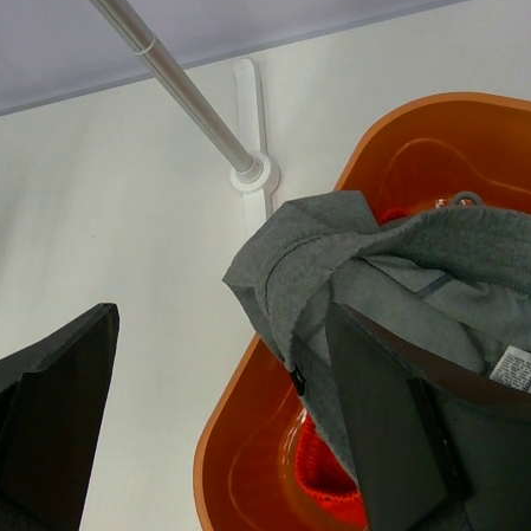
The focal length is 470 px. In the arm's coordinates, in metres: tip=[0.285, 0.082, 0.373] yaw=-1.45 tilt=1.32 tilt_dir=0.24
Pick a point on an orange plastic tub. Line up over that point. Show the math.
Orange plastic tub: pixel (526, 155)
Spot straight below the gripper: (374, 410)
Offset right in the picture ≈ 0.157 m
Offset up in the picture ≈ 0.176 m
Picture right, in the arm's axes = (cos(yaw), sin(yaw)) = (cos(-1.45), sin(-1.45)) = (0.121, -0.993)
Picture up, in the arm's axes = (-sin(yaw), cos(yaw)) = (0.993, 0.121)
Move = offset right × picture right + offset up × picture up = 0.157 × (0.121, -0.993) + 0.176 × (0.993, 0.121) = (0.194, -0.135) m
Target = tip + move = (0.285, 0.082) + (0.194, -0.135) = (0.479, -0.053) m
Length of the move = √(0.194² + (-0.135)²) = 0.236 m
Already lined up (within 0.02 m)? 0.236 ≥ 0.02, so no
